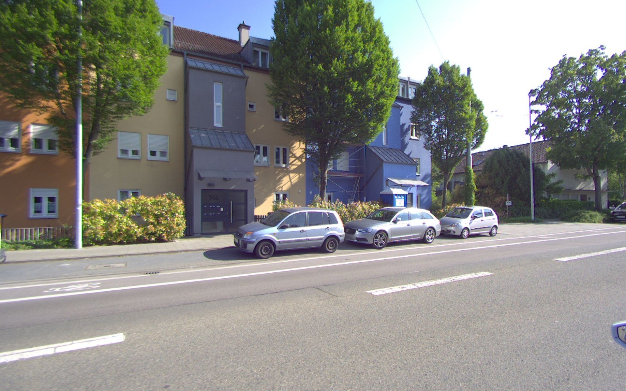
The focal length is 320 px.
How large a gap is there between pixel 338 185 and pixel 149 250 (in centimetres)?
1328

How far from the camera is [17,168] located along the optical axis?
13617 millimetres

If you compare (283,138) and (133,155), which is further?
(283,138)

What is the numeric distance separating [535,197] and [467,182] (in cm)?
1316

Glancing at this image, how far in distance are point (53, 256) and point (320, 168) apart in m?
12.3

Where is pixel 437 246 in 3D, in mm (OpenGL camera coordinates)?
(4247, -1640, -11213)

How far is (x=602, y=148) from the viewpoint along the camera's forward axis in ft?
95.2

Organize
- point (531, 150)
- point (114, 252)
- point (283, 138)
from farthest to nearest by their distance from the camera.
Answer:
point (531, 150), point (283, 138), point (114, 252)

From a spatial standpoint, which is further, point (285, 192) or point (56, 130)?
point (285, 192)

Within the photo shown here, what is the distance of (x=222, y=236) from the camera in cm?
1385

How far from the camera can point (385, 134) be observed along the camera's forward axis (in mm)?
22210

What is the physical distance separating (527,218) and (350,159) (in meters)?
15.3

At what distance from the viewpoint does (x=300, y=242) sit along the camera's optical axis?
11041 millimetres

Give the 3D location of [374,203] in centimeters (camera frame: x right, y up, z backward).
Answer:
(330, -28, -1785)

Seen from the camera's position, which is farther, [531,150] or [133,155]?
[531,150]

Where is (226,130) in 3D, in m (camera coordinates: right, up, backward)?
(-4.69, 3.43, -16.93)

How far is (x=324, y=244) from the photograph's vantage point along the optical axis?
1158 centimetres

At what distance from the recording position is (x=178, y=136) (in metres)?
16.7

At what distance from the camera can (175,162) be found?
54.7ft

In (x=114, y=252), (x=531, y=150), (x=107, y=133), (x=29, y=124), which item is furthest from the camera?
(x=531, y=150)

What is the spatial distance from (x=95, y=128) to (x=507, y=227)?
2144 centimetres

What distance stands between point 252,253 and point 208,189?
221 inches

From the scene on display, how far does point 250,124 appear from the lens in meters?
18.7
